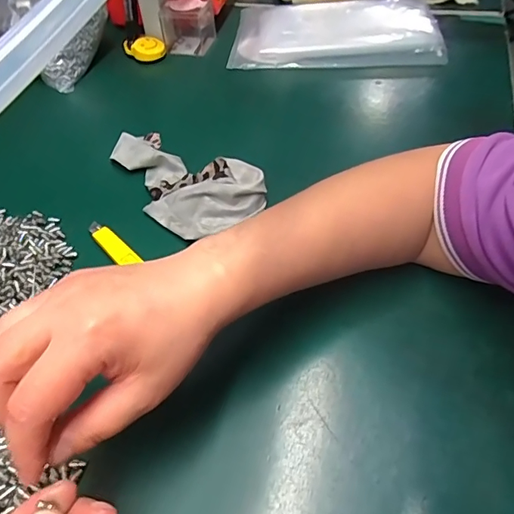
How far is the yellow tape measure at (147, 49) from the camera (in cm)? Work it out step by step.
Edges: (123, 49), (166, 49)
Actual size ≈ 5.8 cm
Size in pixels = 166 − 123 = 43 px
Focal length ≈ 460 px
Depth = focal length × actual size / size in pixels = 460 × 5.8 / 43 = 62.0 cm
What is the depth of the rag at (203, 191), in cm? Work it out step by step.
Edges: (110, 155), (266, 206)
Actual size ≈ 15.6 cm
Size in pixels = √((266 − 110)² + (206 − 155)²) = 164 px
Depth = focal length × actual size / size in pixels = 460 × 15.6 / 164 = 43.8 cm
